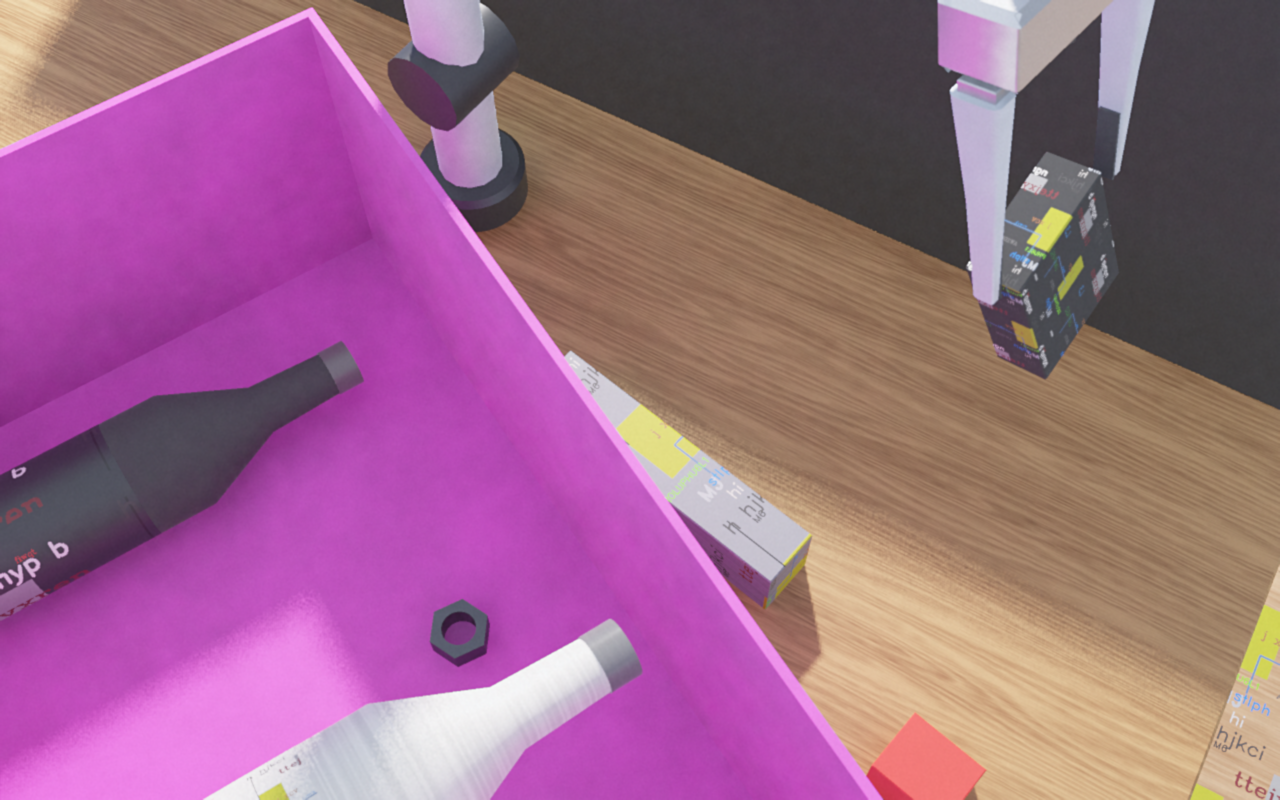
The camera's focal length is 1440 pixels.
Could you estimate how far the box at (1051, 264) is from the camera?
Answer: The box at (1051, 264) lies at roughly 65cm from the camera.
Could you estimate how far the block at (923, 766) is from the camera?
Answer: The block at (923, 766) lies at roughly 79cm from the camera.
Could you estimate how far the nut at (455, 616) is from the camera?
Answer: The nut at (455, 616) lies at roughly 86cm from the camera.
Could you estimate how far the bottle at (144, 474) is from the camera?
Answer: The bottle at (144, 474) lies at roughly 84cm from the camera.
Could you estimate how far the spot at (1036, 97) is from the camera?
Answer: The spot at (1036, 97) lies at roughly 101cm from the camera.
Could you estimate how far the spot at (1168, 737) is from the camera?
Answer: The spot at (1168, 737) lies at roughly 83cm from the camera.
